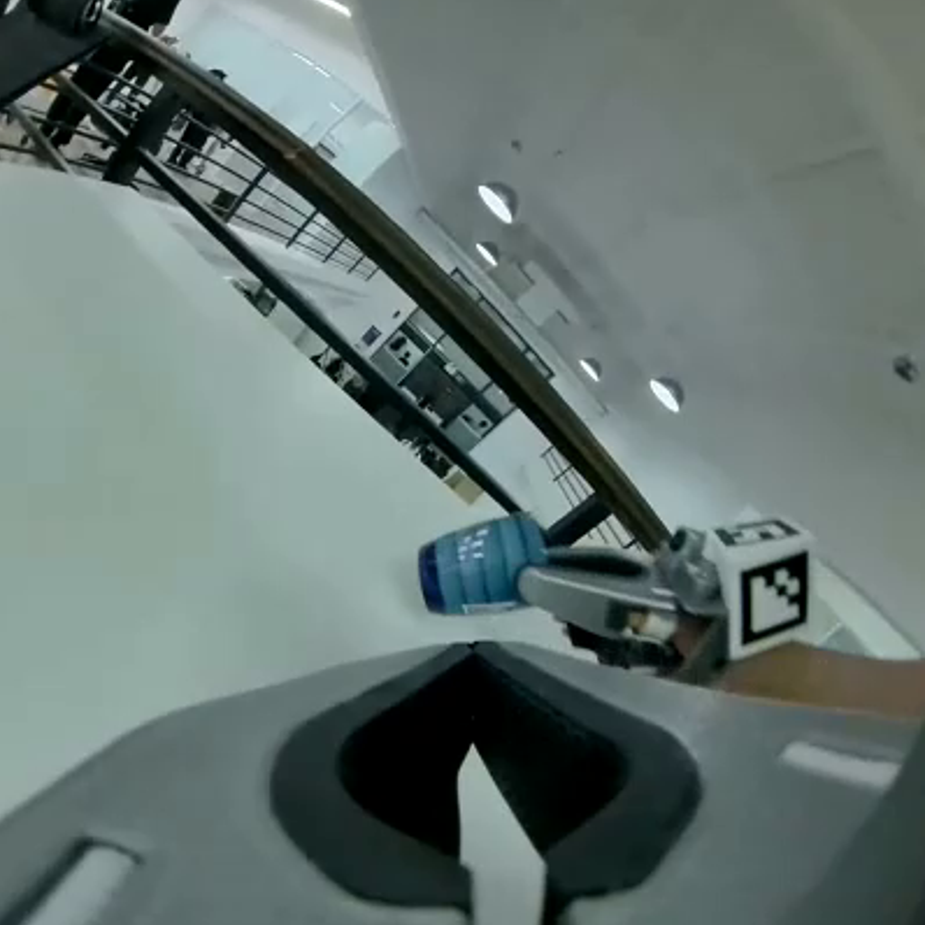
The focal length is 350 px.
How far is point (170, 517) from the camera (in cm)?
18.8
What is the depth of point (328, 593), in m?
0.261
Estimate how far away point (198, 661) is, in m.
0.149
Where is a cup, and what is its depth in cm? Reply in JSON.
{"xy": [482, 570], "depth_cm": 25.6}
